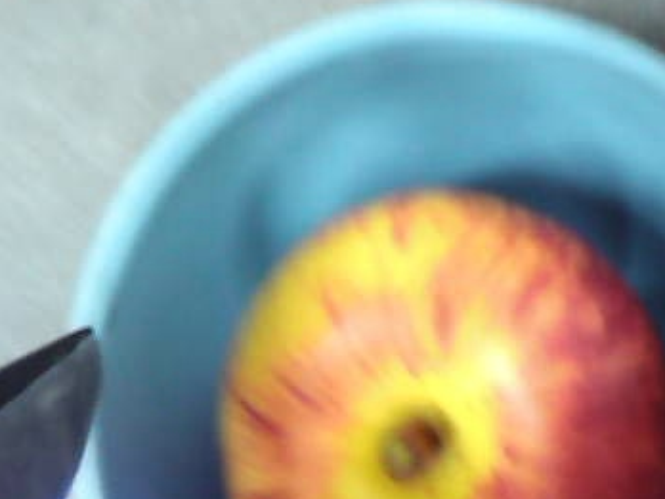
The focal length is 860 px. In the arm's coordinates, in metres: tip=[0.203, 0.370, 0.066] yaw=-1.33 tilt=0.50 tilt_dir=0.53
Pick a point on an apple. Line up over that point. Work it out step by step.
Apple: at (451, 427)
Spot straight below the gripper: (408, 351)
Gap right in the picture: about 0.008 m
Gap up in the picture: about -0.009 m
Picture right, in the arm's axes = (cos(yaw), sin(yaw)) = (cos(-1.33), sin(-1.33)) = (0.238, -0.971)
Picture up, in the arm's axes = (-sin(yaw), cos(yaw)) = (0.971, 0.238)
Move = gap right * picture right + gap up * picture up = 0.008 * (0.238, -0.971) + (-0.009) * (0.971, 0.238) = (-0.007, -0.010) m
Target = tip + move = (0.203, 0.370) + (-0.007, -0.010) = (0.196, 0.360) m
Length of the move = sqrt((-0.007)^2 + (-0.010)^2) = 0.012 m
Lined up before the move (within 0.02 m)? 0.012 < 0.02, so yes
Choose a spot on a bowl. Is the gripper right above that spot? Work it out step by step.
Bowl: at (213, 178)
Spot straight below the gripper: (408, 351)
Gap right in the picture: about -0.034 m
Gap up in the picture: about 0.028 m
Picture right, in the arm's axes = (cos(yaw), sin(yaw)) = (cos(-1.33), sin(-1.33)) = (0.238, -0.971)
Picture up, in the arm's axes = (-sin(yaw), cos(yaw)) = (0.971, 0.238)
Move = gap right * picture right + gap up * picture up = -0.034 * (0.238, -0.971) + 0.028 * (0.971, 0.238) = (0.019, 0.040) m
Target = tip + move = (0.203, 0.370) + (0.019, 0.040) = (0.222, 0.410) m
Length of the move = sqrt(0.019^2 + 0.040^2) = 0.044 m
Lined up (within 0.02 m)? 0.044 >= 0.02, so no
